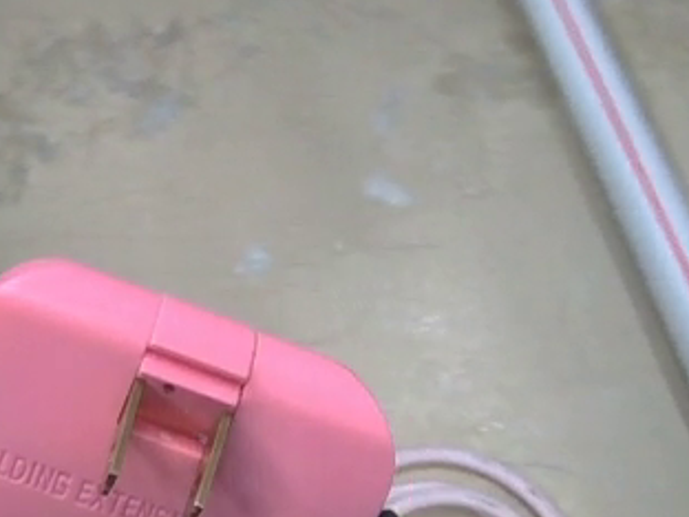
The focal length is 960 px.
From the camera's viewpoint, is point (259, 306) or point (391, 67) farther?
point (391, 67)

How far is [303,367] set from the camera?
12.9 centimetres

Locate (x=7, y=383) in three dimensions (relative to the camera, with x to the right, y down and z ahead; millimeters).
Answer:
(-44, 16, 120)

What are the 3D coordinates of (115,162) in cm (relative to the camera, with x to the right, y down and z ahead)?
(-12.4, -5.2, 51.1)

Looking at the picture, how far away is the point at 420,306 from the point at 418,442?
0.062m

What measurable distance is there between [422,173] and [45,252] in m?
0.199

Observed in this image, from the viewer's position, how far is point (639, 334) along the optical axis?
16.48 inches

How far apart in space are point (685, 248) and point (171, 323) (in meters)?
0.318

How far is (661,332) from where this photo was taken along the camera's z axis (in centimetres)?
41.7

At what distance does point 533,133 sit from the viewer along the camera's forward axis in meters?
0.467

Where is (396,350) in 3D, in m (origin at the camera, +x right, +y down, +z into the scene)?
(0.021, 0.041, 0.435)

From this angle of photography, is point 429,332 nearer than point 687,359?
No

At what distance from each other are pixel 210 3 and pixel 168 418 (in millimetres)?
452

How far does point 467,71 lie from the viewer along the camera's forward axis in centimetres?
48.8

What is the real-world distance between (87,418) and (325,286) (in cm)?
33.5

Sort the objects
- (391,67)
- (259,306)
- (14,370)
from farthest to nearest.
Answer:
(391,67), (259,306), (14,370)

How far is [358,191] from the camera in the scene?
0.473 meters

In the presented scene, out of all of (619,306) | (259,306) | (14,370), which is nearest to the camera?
(14,370)

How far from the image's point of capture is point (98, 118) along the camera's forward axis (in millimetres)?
526

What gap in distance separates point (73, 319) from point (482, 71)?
39.0 centimetres

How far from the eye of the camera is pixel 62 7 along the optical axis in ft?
1.859

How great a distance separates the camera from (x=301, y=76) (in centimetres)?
50.8

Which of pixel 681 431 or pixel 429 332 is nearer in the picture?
pixel 681 431
